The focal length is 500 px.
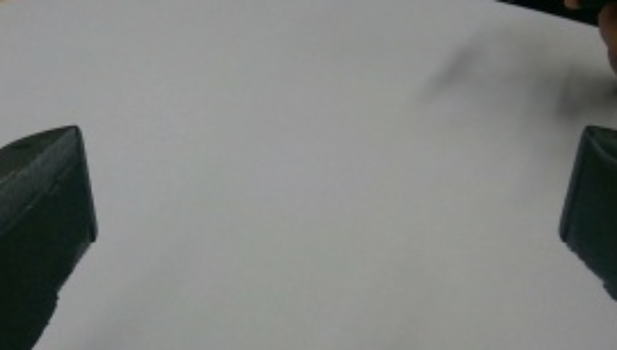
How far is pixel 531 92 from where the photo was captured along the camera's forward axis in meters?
0.371

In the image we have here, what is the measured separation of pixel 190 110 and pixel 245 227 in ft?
0.353

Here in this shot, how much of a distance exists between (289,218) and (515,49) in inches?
11.65

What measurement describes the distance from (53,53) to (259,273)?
0.246m

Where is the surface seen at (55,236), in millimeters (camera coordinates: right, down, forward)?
(-39, 10, 75)

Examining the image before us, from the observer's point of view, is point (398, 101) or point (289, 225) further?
point (398, 101)

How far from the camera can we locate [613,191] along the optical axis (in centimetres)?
7.8

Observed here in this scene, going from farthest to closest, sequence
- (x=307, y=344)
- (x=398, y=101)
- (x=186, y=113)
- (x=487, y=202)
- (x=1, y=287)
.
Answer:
(x=398, y=101)
(x=186, y=113)
(x=487, y=202)
(x=307, y=344)
(x=1, y=287)

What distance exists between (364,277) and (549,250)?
0.096 meters

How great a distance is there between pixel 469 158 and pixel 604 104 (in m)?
0.147

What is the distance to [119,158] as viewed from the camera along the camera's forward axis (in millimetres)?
263

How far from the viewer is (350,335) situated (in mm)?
193

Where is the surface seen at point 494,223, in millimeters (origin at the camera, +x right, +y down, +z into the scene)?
(94, 24, 255)

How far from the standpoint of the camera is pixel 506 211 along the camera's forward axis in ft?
0.861

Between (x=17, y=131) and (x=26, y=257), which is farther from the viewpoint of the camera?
(x=17, y=131)

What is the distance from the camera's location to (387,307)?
0.675ft

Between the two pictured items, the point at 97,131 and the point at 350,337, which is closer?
the point at 350,337

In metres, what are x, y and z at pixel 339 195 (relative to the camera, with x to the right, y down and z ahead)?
(0.016, 0.011, 0.259)

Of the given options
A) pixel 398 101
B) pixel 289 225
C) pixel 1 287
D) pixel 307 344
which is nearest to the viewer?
pixel 1 287

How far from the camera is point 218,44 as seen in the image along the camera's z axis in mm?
384

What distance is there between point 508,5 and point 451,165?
305mm

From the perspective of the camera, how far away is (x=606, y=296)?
22.4 cm

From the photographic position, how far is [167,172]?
25.8cm
